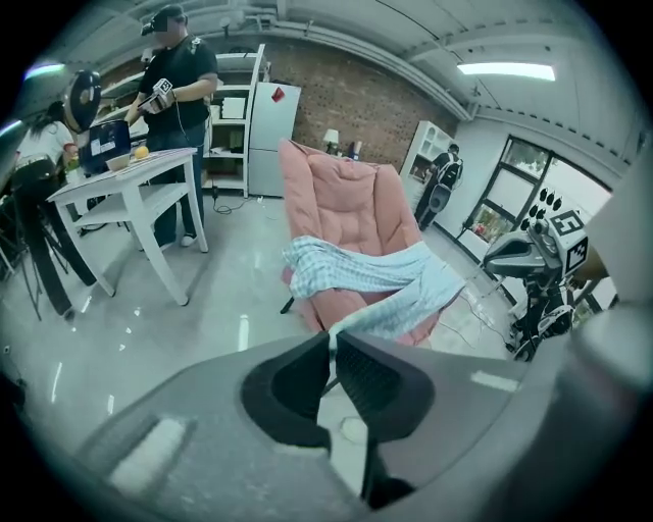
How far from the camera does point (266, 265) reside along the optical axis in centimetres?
114.7

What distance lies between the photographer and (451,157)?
7.208ft

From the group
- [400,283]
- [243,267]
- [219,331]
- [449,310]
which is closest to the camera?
[400,283]

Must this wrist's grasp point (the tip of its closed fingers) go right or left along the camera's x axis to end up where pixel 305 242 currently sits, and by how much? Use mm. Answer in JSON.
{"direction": "left", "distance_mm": 69}

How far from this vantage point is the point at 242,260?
1.114 meters

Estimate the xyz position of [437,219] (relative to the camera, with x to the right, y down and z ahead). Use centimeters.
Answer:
(246.9, -84.0, 307.1)

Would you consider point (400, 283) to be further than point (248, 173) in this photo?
No

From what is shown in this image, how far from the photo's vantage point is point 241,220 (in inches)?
59.36

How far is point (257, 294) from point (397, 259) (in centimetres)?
85.5

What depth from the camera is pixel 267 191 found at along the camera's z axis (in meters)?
2.046

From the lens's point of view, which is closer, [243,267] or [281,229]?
[243,267]

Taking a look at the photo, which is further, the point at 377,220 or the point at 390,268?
the point at 377,220

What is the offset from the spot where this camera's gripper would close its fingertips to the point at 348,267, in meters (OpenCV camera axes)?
(0.047, -0.020, 0.335)

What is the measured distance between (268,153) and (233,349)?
2119mm

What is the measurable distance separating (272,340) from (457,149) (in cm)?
417.3

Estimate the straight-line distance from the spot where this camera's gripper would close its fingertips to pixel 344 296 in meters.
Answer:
0.250

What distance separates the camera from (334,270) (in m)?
0.388

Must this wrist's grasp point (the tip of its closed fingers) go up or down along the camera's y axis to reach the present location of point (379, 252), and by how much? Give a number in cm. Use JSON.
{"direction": "up", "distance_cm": 7.3}

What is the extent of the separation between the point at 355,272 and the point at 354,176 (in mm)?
422

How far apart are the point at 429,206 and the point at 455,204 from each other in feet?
2.753

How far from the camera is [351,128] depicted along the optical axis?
2136 mm

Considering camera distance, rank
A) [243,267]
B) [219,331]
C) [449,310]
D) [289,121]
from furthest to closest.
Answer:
[289,121] → [449,310] → [243,267] → [219,331]

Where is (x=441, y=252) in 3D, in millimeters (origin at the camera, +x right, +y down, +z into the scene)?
(1760, -61, 2120)

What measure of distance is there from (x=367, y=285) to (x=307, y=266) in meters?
0.206

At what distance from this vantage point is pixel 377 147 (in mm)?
2415

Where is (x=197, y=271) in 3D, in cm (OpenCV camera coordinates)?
(-96.2, 11.3, 91.9)

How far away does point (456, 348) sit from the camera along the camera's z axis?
35.90 inches
